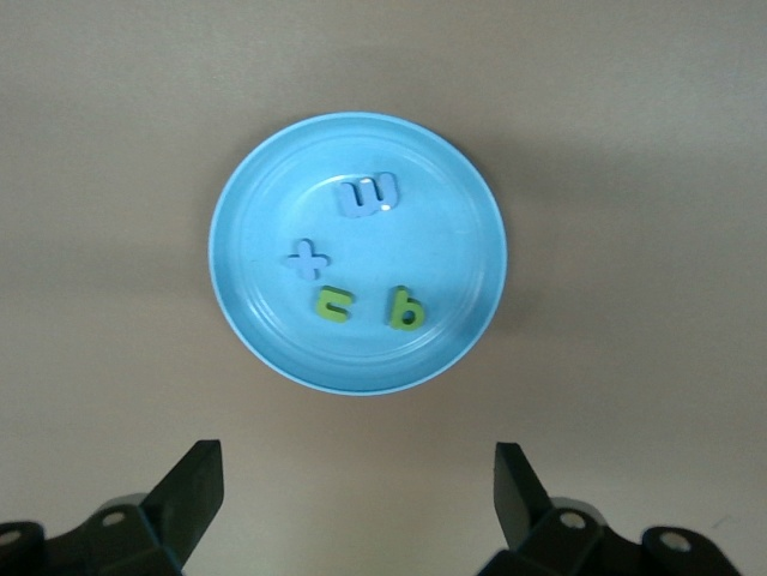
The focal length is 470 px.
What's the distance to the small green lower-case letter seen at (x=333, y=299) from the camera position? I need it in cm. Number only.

33.7

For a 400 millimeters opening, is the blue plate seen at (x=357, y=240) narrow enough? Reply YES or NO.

YES

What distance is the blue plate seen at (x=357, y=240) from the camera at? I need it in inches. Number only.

12.9

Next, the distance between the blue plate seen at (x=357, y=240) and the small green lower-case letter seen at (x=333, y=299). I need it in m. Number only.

0.046

